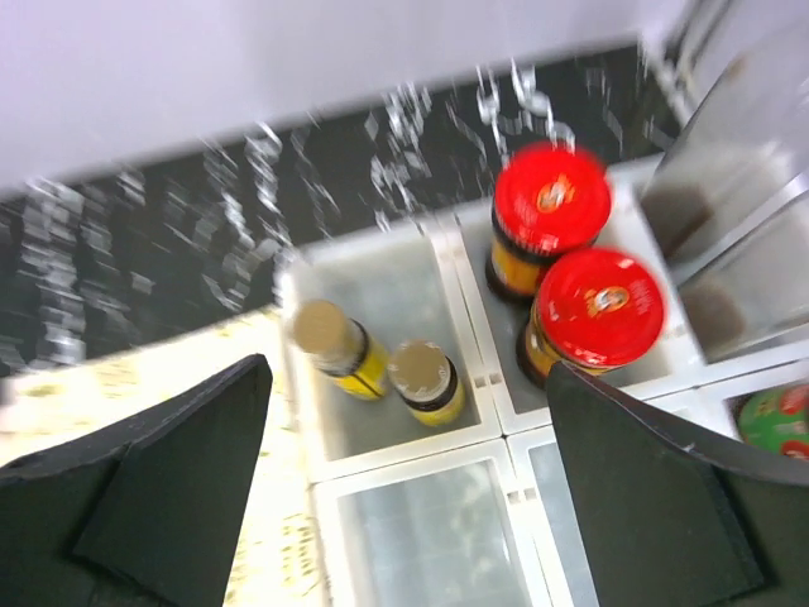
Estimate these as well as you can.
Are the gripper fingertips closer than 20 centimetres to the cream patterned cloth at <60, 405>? no
